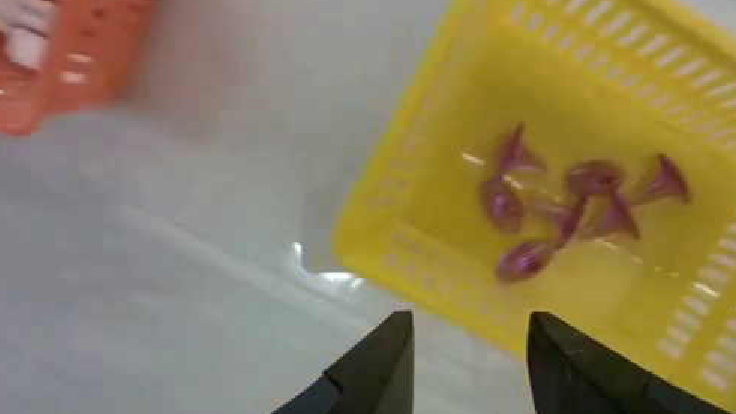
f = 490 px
what correction lines the end effector up with the yellow basket @ (x=408, y=215)? horizontal and vertical
Give it in cm. Tell me briefly.
Roughly 2 centimetres left and 0 centimetres up.

How far is it, along the gripper's heading, from the fingertips to the yellow basket @ (x=408, y=215)? Give it in cm. Tell me briefly.
That'd be 10 centimetres.

